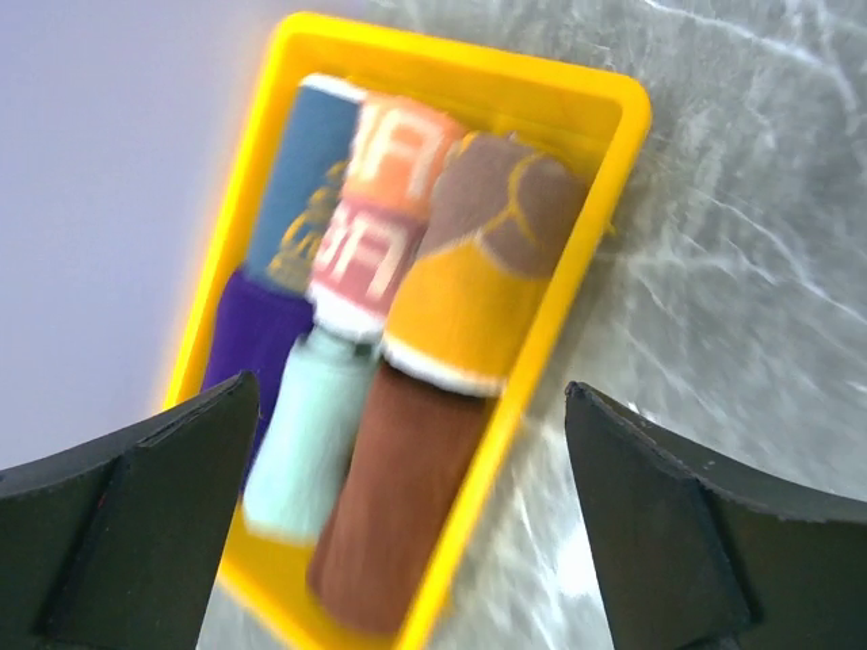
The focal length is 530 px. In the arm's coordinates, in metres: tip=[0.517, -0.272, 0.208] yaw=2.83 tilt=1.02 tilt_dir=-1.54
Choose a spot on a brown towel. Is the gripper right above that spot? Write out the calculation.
Brown towel: at (420, 434)
Where the gripper would land: (542, 377)
Gap right in the image ≈ -0.073 m
Gap up in the image ≈ -0.034 m
Image right, in the arm's axes = (cos(yaw), sin(yaw)) = (cos(2.83), sin(2.83)) = (-0.952, 0.307)
Image up, in the arm's axes = (-sin(yaw), cos(yaw)) = (-0.307, -0.952)
Move = gap right * image right + gap up * image up = -0.073 * (-0.952, 0.307) + (-0.034) * (-0.307, -0.952) = (0.080, 0.010) m
Goal = tip + move = (0.517, -0.272) + (0.080, 0.010) = (0.597, -0.262) m
Length of the move = sqrt(0.080^2 + 0.010^2) = 0.081 m
Lined up (within 0.02 m)? 0.081 >= 0.02, so no
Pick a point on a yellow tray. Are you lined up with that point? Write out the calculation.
Yellow tray: at (585, 115)
Where the gripper would land: (542, 377)
Gap right in the image ≈ 0.016 m
Gap up in the image ≈ 0.137 m
Image right, in the arm's axes = (cos(yaw), sin(yaw)) = (cos(2.83), sin(2.83)) = (-0.952, 0.307)
Image up, in the arm's axes = (-sin(yaw), cos(yaw)) = (-0.307, -0.952)
Move = gap right * image right + gap up * image up = 0.016 * (-0.952, 0.307) + 0.137 * (-0.307, -0.952) = (-0.057, -0.126) m
Goal = tip + move = (0.517, -0.272) + (-0.057, -0.126) = (0.460, -0.398) m
Length of the move = sqrt((-0.057)^2 + (-0.126)^2) = 0.138 m
Lined up (within 0.02 m)? 0.138 >= 0.02, so no
